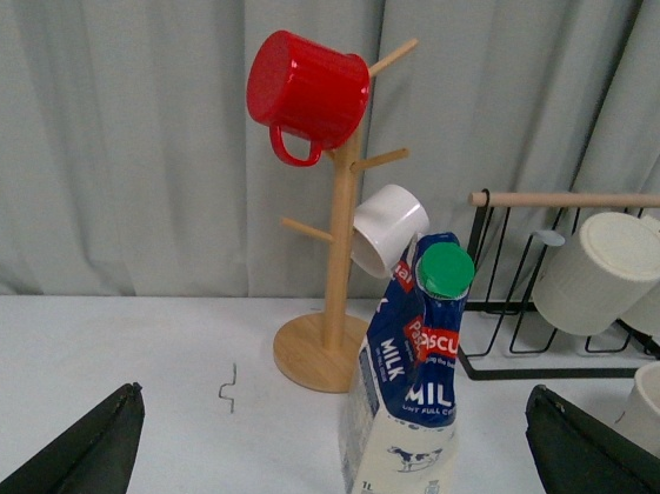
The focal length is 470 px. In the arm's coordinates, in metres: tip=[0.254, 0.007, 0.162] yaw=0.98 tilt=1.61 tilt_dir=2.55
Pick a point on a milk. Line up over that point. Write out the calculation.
Milk: pixel (413, 376)
Spot straight below the gripper: below the picture
Error right in the picture ≈ 0.072 m
Error up in the picture ≈ 0.144 m
Picture right, in the arm's axes = (cos(yaw), sin(yaw)) = (cos(0.98), sin(0.98)) = (0.557, 0.830)
Picture up, in the arm's axes = (-sin(yaw), cos(yaw)) = (-0.830, 0.557)
Move = error right · picture right + error up · picture up = 0.072 · (0.557, 0.830) + 0.144 · (-0.830, 0.557) = (-0.079, 0.140) m
New position = tip + move = (0.254, 0.007) + (-0.079, 0.140) = (0.175, 0.147) m
Length of the move = √((-0.079)² + 0.140²) = 0.161 m
Lined up to begin with (within 0.02 m)? 0.161 ≥ 0.02, so no
